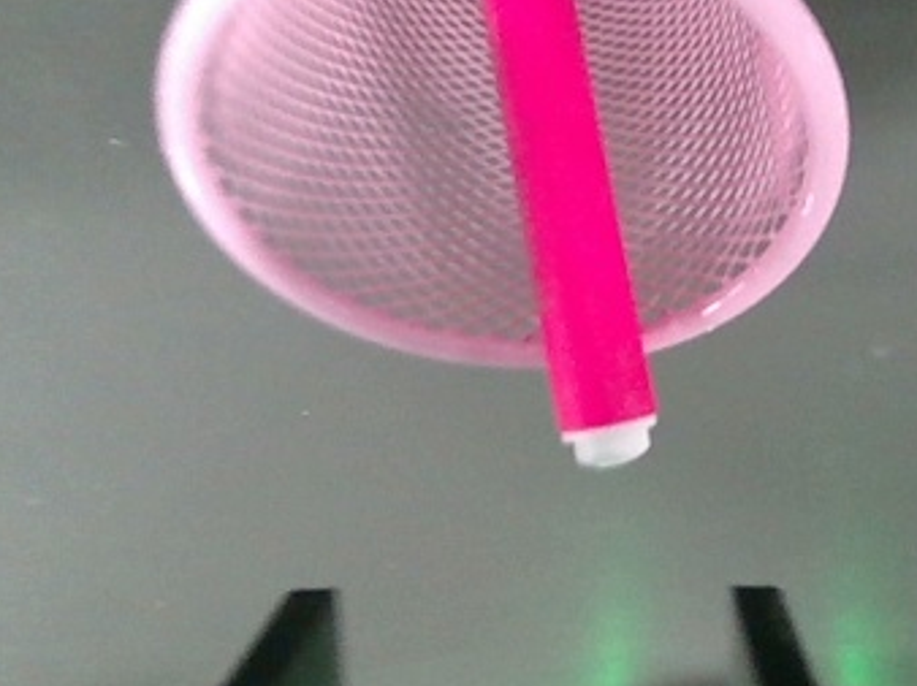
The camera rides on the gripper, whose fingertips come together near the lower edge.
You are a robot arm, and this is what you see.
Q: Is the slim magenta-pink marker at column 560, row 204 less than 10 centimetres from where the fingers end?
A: yes
